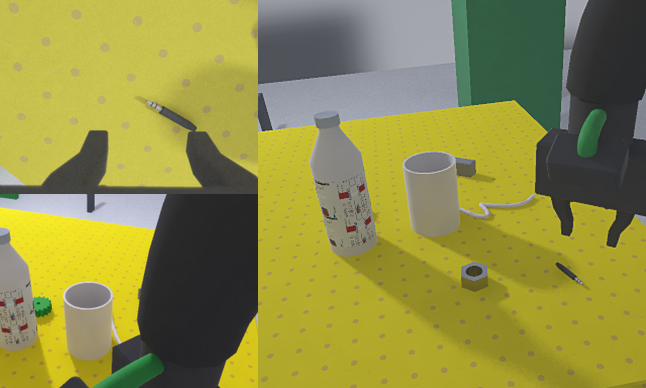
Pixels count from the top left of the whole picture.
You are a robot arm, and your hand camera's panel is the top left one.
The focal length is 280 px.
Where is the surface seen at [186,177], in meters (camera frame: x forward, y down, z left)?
(0.251, 0.071, -0.052)

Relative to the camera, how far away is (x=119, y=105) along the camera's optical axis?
8.63 inches

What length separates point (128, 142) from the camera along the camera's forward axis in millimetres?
234

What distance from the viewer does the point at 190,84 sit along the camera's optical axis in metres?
0.213

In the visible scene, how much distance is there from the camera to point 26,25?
0.193 m

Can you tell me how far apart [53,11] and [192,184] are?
186 millimetres

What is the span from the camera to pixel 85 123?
0.742 feet

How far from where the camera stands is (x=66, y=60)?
20.3cm

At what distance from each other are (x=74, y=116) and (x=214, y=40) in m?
0.120

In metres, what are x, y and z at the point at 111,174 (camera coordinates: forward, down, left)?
(0.248, 0.068, 0.015)

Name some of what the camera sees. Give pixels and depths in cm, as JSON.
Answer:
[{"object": "plug", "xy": [173, 116], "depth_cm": 21.7}]

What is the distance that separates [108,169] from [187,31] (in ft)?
0.437

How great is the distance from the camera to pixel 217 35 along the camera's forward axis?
0.197 metres

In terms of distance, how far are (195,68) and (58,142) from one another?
125mm

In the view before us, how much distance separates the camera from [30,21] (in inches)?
7.53
